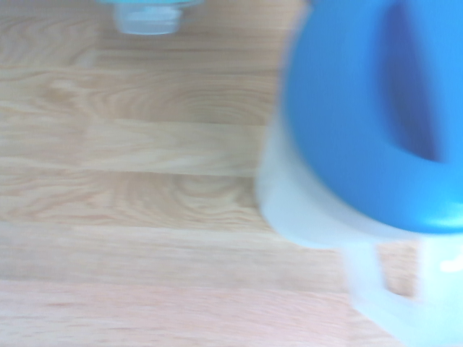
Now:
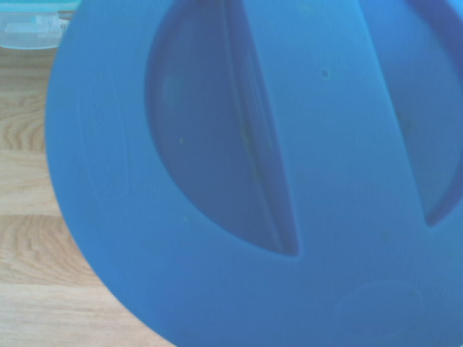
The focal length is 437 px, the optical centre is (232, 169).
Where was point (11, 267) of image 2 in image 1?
[127, 213]
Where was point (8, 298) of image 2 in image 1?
[125, 238]
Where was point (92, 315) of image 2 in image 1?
[193, 252]
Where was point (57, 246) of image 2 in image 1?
[162, 197]
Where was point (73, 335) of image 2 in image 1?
[179, 267]
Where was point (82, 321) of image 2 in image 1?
[185, 256]
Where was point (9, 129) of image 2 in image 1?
[118, 102]
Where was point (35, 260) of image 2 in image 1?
[145, 208]
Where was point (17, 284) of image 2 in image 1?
[132, 227]
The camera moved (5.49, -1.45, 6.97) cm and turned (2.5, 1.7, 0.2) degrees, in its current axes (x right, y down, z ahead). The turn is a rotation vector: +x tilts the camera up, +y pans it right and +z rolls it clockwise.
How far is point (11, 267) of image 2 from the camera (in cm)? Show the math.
In image 1: (127, 213)
Lens distortion: small
Without the rotation = (127, 213) rotated by (-2.5, -1.7, -0.2) degrees = (113, 233)
Shift in x = 113 - 11 = 102 px
Pixels from centre = 113 - 232 = -119 px
Depth = (focal length * move right - pixels from centre * move ahead) / shift = (437 * 5.49 - (-119) * 6.97) / 102 = (2399.13 - (-829.43)) / 102 = 3228.56 / 102 = 31.7 cm
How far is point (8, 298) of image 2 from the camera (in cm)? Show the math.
In image 1: (125, 238)
Lens distortion: small
Without the rotation = (125, 238) rotated by (-2.5, -1.7, -0.2) degrees = (111, 259)
Shift in x = 111 - 8 = 103 px
Pixels from centre = 111 - 232 = -121 px
Depth = (focal length * move right - pixels from centre * move ahead) / shift = (437 * 5.49 - (-121) * 6.97) / 103 = (2399.13 - (-843.37)) / 103 = 3242.5 / 103 = 31.5 cm
